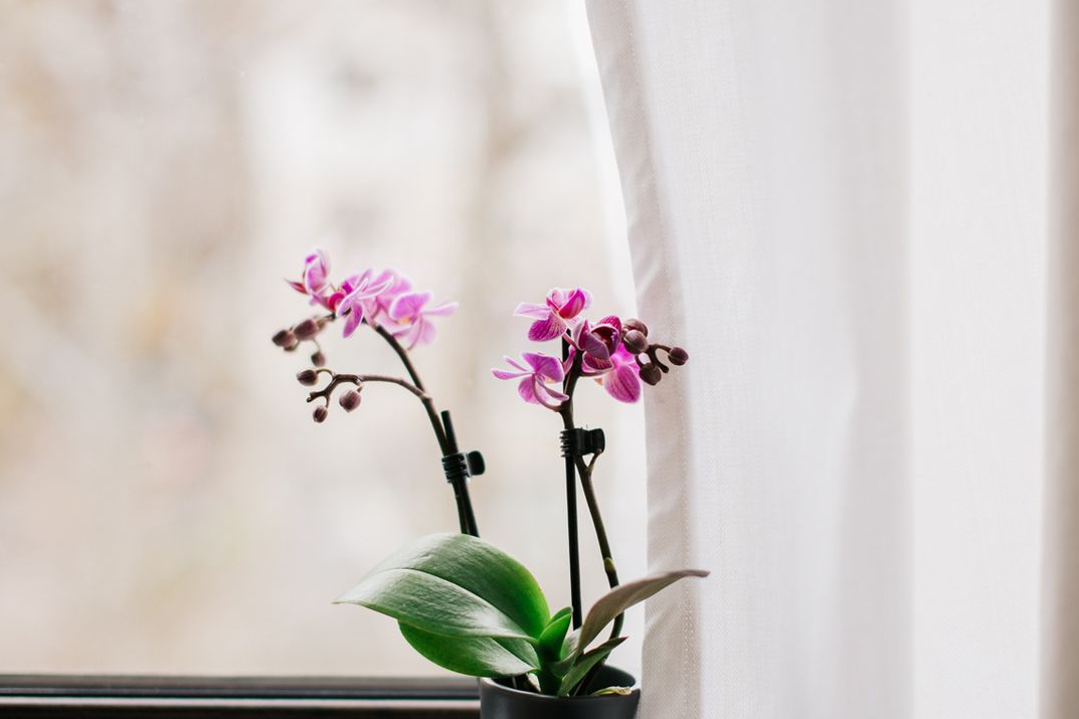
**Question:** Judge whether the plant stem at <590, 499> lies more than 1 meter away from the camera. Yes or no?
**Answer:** No

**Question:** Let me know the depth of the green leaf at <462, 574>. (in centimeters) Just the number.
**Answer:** 59.0

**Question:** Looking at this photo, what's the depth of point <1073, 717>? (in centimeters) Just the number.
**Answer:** 55.3

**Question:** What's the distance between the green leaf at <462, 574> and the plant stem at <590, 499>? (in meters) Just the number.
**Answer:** 0.082

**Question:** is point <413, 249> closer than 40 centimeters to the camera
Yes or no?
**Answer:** No

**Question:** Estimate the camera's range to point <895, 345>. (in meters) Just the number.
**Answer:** 0.553

